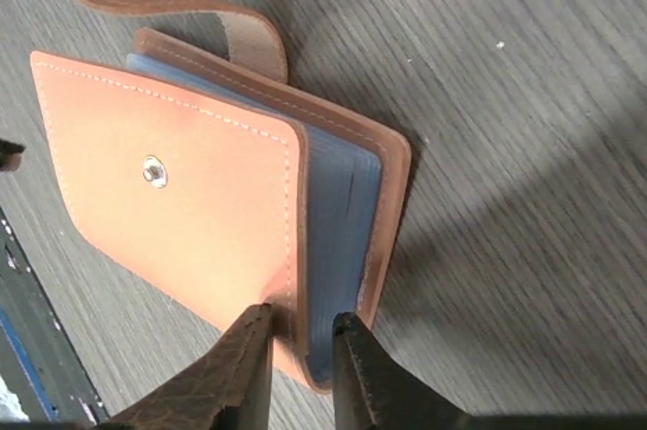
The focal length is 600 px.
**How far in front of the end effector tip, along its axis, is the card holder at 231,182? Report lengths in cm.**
1.6 centimeters

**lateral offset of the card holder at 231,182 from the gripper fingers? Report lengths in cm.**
1.5 centimeters left

